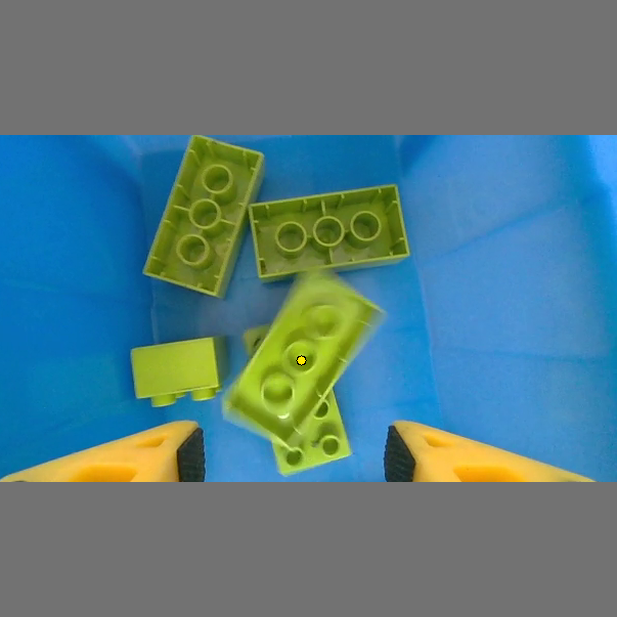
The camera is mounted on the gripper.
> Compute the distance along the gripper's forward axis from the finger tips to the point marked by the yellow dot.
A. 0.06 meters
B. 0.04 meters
A.
